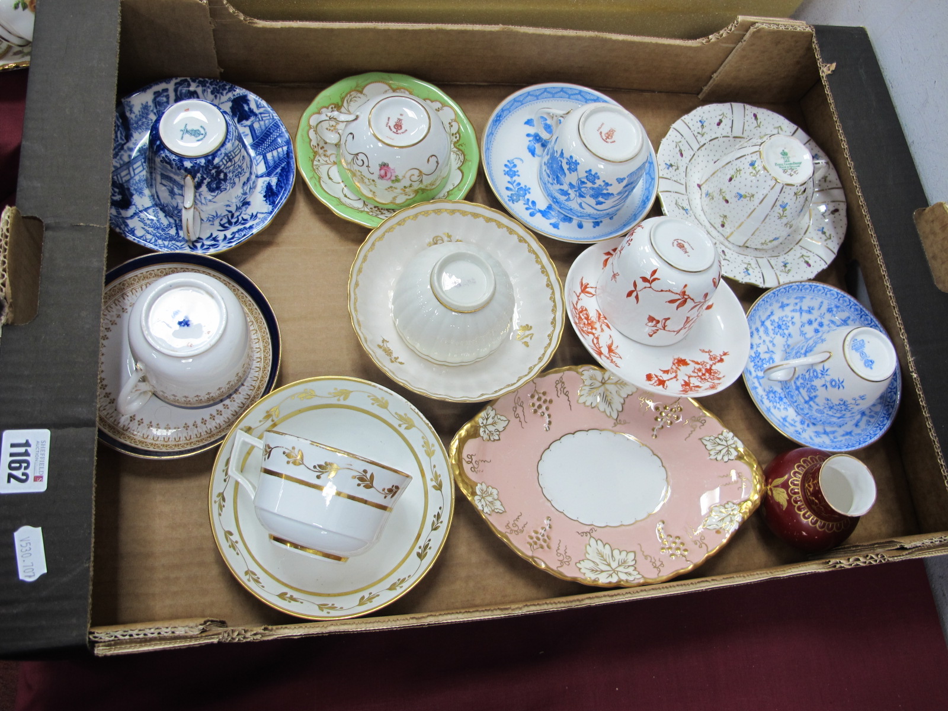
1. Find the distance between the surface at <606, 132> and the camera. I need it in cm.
Roughly 59.3 cm.
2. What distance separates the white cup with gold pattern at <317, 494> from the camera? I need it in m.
Roughly 0.485 m.
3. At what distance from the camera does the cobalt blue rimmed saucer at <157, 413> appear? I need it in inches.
Roughly 21.5 in.
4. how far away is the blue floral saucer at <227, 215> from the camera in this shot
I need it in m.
Roughly 0.590 m.
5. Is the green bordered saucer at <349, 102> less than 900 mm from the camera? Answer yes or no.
Yes.
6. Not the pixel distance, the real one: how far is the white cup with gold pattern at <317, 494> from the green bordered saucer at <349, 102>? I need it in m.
Roughly 0.320 m.
